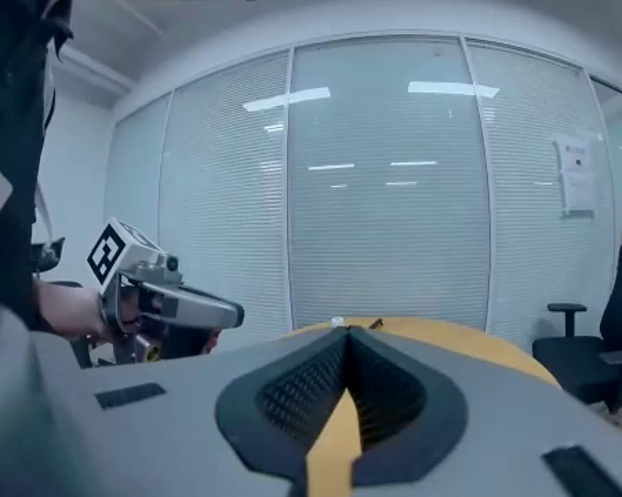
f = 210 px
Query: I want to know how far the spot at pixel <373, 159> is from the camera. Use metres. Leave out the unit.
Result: 0.97
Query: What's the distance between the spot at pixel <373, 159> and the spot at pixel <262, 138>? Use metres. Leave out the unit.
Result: 0.67
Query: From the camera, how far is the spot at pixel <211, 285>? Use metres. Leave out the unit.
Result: 1.37
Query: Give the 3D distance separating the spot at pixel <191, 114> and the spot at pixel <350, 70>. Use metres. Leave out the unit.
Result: 1.20
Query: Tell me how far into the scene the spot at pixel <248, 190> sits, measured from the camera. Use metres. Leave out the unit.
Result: 1.20
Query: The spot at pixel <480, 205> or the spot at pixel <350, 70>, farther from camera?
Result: spot at pixel <350, 70>
